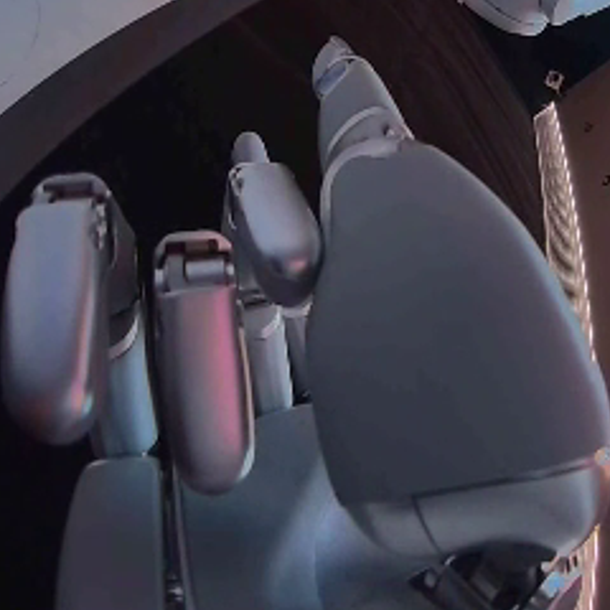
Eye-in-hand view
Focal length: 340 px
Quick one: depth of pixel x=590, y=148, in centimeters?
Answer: 167.4
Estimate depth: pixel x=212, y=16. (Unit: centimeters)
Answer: 35.8
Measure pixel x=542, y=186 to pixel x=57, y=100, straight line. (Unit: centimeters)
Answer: 259.4
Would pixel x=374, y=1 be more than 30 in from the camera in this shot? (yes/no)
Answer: yes
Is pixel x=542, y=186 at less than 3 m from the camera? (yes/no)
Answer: yes
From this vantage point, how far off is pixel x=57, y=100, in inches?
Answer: 8.9
